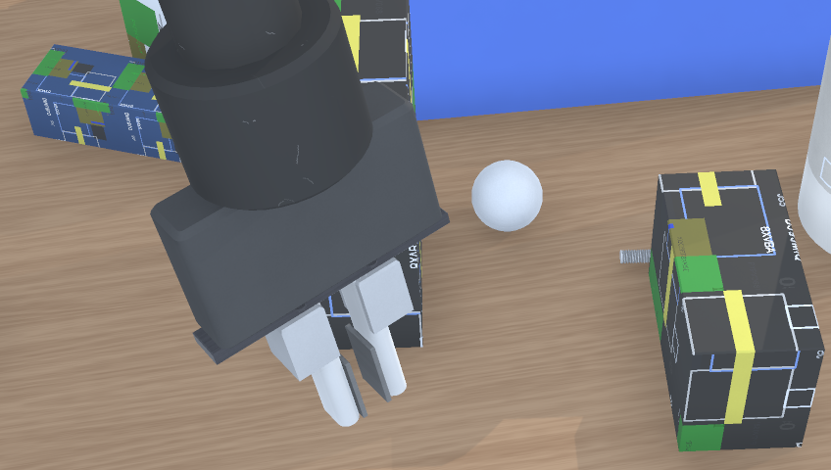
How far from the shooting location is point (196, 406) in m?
0.756

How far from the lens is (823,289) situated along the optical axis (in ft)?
2.599

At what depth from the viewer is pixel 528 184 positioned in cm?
80.9

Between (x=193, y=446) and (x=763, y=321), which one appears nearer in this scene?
(x=763, y=321)

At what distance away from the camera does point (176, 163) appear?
0.885 meters

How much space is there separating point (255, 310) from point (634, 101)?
41.3 centimetres

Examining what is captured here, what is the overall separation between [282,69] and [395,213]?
0.340 ft

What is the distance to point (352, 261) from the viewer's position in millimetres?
575

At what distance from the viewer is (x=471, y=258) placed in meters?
0.820

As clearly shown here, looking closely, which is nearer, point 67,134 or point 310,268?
point 310,268

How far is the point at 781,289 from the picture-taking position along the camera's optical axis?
0.693 m

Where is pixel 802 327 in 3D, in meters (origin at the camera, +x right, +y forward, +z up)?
(0.177, 0.676, -0.043)

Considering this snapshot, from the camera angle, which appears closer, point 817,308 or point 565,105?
point 817,308

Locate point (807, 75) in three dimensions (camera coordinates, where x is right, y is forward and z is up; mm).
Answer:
(240, 902, 98)

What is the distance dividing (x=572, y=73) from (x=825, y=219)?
178 millimetres

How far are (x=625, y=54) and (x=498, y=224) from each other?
5.68 inches

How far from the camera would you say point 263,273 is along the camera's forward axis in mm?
552
